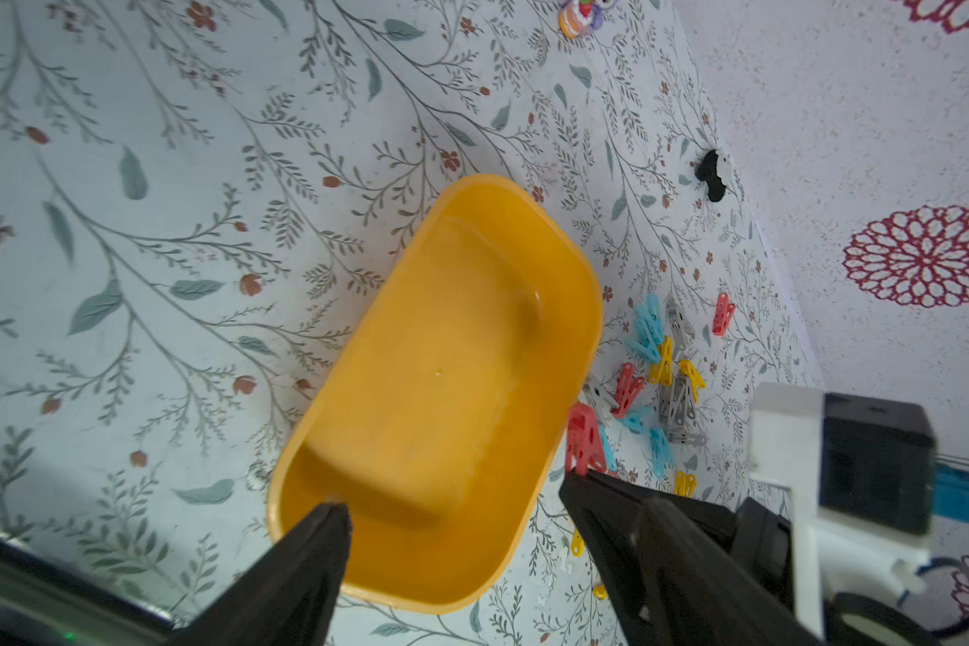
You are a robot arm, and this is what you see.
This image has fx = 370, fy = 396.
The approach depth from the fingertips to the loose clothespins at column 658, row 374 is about 11.6 in.
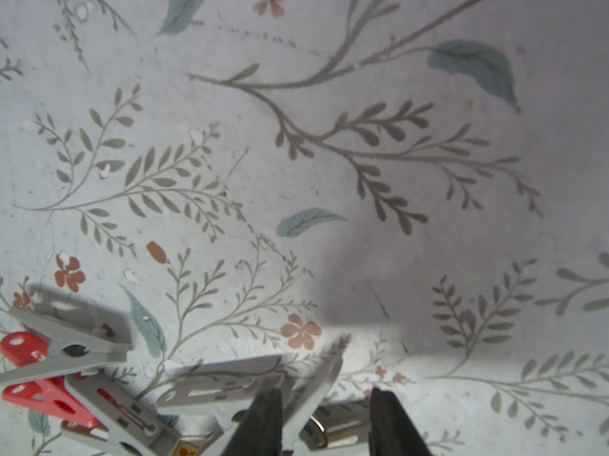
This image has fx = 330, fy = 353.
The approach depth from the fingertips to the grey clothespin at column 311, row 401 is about 0.5 in.
